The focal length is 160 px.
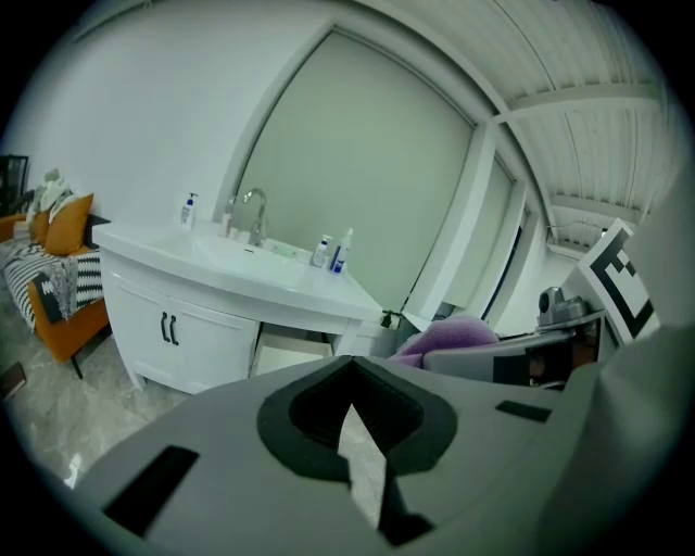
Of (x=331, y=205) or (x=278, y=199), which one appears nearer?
(x=278, y=199)

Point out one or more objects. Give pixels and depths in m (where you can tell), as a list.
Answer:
- fluffy purple cloth (451, 333): 0.117 m
- white sink cabinet (186, 327)

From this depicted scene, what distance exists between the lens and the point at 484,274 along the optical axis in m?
1.710

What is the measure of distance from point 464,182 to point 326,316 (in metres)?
1.592

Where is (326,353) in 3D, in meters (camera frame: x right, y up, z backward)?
(-0.087, -0.287, -0.573)

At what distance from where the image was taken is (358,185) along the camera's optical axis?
3.295 ft

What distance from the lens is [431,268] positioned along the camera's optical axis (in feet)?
4.406

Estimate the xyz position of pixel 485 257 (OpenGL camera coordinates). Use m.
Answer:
(1.656, 0.225, -1.659)

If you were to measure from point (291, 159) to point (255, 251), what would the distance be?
0.609 metres

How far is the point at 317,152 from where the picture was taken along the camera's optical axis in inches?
33.68

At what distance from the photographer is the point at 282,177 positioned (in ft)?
2.793

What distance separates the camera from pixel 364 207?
107.2cm

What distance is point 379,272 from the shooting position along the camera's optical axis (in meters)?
1.289

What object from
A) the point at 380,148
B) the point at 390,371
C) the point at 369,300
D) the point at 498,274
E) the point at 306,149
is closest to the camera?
the point at 390,371

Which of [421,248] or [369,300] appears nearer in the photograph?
[369,300]

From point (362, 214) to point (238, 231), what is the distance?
0.767 m

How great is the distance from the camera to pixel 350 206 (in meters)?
1.040

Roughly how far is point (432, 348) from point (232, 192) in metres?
1.124
